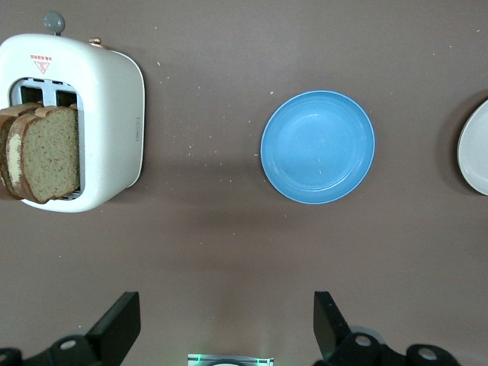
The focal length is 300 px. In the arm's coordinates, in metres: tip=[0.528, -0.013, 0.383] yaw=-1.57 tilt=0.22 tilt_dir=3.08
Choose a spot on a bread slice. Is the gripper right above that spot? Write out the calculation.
Bread slice: at (43, 152)
Going straight down, the gripper lands at: (243, 154)
Gap right in the image ≈ -0.219 m
Gap up in the image ≈ 0.050 m
Image right, in the arm's axes = (cos(yaw), sin(yaw)) = (cos(-1.57), sin(-1.57)) = (0.001, -1.000)
Image up, in the arm's axes = (-sin(yaw), cos(yaw)) = (1.000, 0.001)
Move = gap right * image right + gap up * image up = -0.219 * (0.001, -1.000) + 0.050 * (1.000, 0.001) = (0.050, 0.219) m
Goal = tip + move = (0.528, -0.013) + (0.050, 0.219) = (0.578, 0.206) m
Length of the move = sqrt(0.050^2 + 0.219^2) = 0.225 m
Lined up (within 0.02 m)? 0.225 >= 0.02, so no
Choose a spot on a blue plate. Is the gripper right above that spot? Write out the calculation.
Blue plate: at (317, 142)
Going straight down, the gripper lands at: (243, 154)
Gap right in the image ≈ 0.134 m
Gap up in the image ≈ 0.019 m
Image right, in the arm's axes = (cos(yaw), sin(yaw)) = (cos(-1.57), sin(-1.57)) = (0.001, -1.000)
Image up, in the arm's axes = (-sin(yaw), cos(yaw)) = (1.000, 0.001)
Move = gap right * image right + gap up * image up = 0.134 * (0.001, -1.000) + 0.019 * (1.000, 0.001) = (0.019, -0.134) m
Goal = tip + move = (0.528, -0.013) + (0.019, -0.134) = (0.547, -0.147) m
Length of the move = sqrt(0.019^2 + (-0.134)^2) = 0.135 m
Lined up (within 0.02 m)? 0.135 >= 0.02, so no
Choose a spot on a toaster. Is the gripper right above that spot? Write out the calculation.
Toaster: at (55, 70)
Going straight down, the gripper lands at: (243, 154)
Gap right in the image ≈ -0.215 m
Gap up in the image ≈ 0.139 m
Image right, in the arm's axes = (cos(yaw), sin(yaw)) = (cos(-1.57), sin(-1.57)) = (0.001, -1.000)
Image up, in the arm's axes = (-sin(yaw), cos(yaw)) = (1.000, 0.001)
Move = gap right * image right + gap up * image up = -0.215 * (0.001, -1.000) + 0.139 * (1.000, 0.001) = (0.139, 0.215) m
Goal = tip + move = (0.528, -0.013) + (0.139, 0.215) = (0.667, 0.202) m
Length of the move = sqrt(0.139^2 + 0.215^2) = 0.256 m
Lined up (within 0.02 m)? 0.256 >= 0.02, so no
